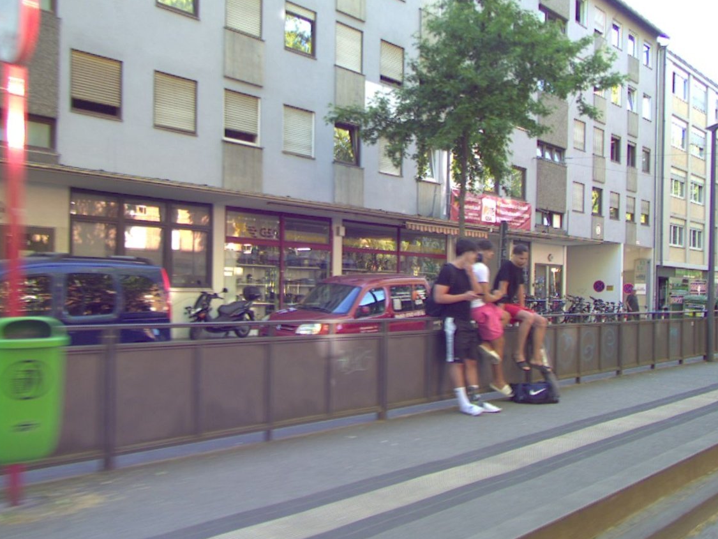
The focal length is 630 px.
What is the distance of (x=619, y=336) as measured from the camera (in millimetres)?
10324

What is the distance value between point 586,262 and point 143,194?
88.9ft

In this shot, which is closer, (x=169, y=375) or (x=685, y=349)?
(x=169, y=375)

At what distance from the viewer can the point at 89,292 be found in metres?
9.57

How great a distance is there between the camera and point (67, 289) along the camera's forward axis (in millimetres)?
7939

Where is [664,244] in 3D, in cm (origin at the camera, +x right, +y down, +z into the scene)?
(1655, -126, 3726)

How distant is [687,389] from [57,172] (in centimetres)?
1075

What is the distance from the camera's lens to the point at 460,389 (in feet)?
22.0

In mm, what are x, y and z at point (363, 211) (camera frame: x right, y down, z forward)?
(74, -1550, 17803)

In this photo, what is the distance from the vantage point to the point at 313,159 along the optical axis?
1818 centimetres

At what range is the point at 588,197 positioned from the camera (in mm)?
31042

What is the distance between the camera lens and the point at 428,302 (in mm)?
7004

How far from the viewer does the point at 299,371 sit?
5331mm

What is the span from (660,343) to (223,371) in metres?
9.08

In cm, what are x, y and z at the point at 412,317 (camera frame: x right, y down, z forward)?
(52, 46, 648)

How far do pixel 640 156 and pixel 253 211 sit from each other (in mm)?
25282

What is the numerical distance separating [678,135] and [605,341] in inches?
1343

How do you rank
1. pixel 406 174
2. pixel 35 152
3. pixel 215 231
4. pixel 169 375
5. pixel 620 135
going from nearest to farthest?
pixel 169 375
pixel 35 152
pixel 215 231
pixel 406 174
pixel 620 135

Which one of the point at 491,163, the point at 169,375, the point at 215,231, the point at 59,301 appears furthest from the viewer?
the point at 491,163

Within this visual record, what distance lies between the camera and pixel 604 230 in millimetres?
31997

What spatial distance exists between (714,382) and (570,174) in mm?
21786

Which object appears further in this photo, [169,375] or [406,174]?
[406,174]

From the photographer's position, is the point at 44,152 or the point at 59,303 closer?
the point at 59,303
